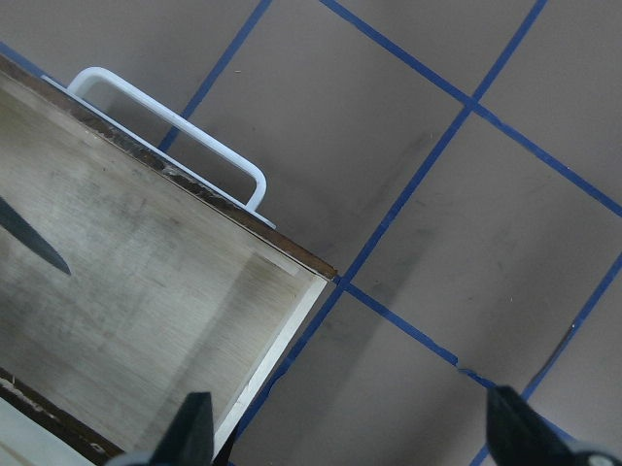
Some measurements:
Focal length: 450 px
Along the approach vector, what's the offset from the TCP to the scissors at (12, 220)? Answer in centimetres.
About 18.3 cm, forward only.

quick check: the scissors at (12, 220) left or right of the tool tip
The scissors at (12, 220)? left.

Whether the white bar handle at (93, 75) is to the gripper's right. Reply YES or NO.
NO.

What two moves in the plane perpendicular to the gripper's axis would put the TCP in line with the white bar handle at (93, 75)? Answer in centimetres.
Shift 17.9 cm to the left and 16.1 cm up.

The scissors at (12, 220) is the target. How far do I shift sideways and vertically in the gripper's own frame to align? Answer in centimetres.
In the end effector's frame, pointing the fingers straight at the scissors at (12, 220) calls for a shift of 23.9 cm to the left and 5.1 cm up.

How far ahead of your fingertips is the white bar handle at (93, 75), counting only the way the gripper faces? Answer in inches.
About 7.7 in along the axis.

